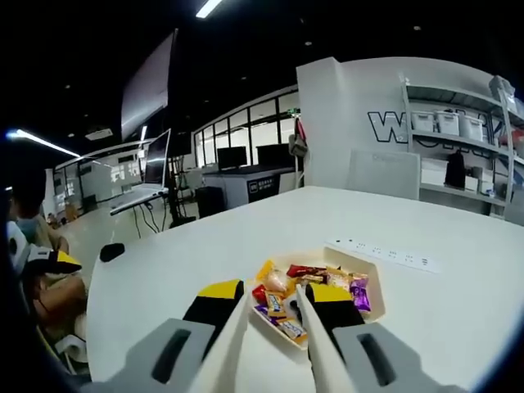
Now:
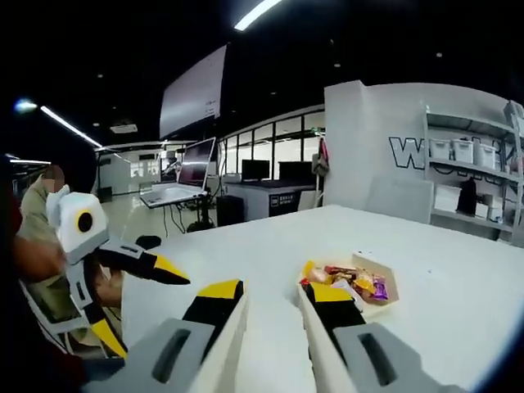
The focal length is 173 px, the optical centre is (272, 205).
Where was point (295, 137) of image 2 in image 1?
[272, 120]
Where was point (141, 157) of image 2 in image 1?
[120, 160]
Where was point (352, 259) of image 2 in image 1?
[324, 255]
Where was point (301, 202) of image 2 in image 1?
[281, 185]
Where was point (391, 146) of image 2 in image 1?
[371, 121]
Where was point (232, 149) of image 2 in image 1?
[209, 139]
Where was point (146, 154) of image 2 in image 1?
[125, 156]
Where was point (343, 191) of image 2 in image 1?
[324, 170]
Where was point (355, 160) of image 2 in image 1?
[334, 137]
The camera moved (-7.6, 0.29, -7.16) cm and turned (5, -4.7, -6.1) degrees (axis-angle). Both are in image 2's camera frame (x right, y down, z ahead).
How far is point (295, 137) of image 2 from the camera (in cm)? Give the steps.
Match in image 1: (272, 120)
Lens distortion: too large to triangulate
Depth by eye ≈ 388.3 cm
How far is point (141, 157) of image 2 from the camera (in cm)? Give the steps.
Match in image 1: (120, 160)
Lens distortion: too large to triangulate
Depth by eye ≈ 425.5 cm
